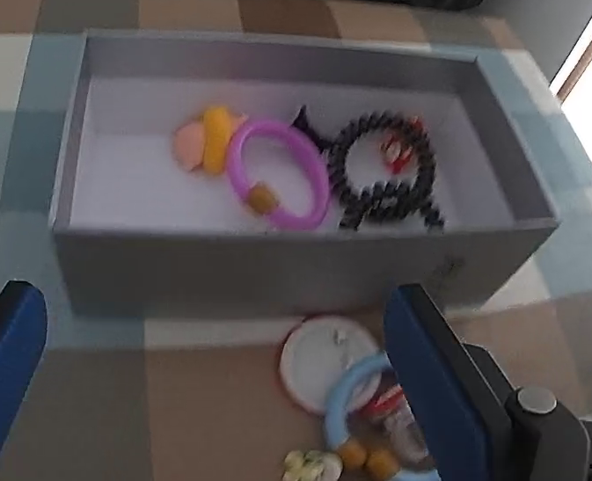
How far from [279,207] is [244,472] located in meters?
0.106

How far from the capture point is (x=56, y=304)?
19.6 cm

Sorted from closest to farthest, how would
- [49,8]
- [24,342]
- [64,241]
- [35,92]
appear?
[24,342] < [64,241] < [35,92] < [49,8]

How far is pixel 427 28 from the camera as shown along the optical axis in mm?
353

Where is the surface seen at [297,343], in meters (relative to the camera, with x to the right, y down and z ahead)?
(0.001, 0.040, 0.210)

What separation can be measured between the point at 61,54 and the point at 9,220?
112mm

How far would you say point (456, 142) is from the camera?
0.257 m

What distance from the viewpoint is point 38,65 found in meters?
0.259

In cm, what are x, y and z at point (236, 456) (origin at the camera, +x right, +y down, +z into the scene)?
(-1.9, 7.8, 18.3)

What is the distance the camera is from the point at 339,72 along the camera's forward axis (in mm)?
234

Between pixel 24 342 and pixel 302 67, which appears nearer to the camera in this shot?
pixel 24 342

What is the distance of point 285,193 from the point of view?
249mm

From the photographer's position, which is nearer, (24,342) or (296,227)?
(24,342)

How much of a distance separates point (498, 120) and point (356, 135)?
6.8 centimetres

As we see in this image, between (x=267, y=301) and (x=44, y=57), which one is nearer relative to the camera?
(x=267, y=301)

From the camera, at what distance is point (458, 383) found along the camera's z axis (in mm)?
87

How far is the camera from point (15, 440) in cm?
16.5

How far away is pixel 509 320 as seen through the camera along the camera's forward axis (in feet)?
0.788

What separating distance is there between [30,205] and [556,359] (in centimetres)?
25.0

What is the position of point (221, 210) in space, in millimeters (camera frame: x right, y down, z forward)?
(-33, -13, 237)

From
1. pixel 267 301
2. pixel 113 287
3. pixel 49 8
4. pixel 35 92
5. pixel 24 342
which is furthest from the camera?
pixel 49 8

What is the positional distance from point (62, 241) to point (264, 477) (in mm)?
108

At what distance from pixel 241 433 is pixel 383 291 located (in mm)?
75
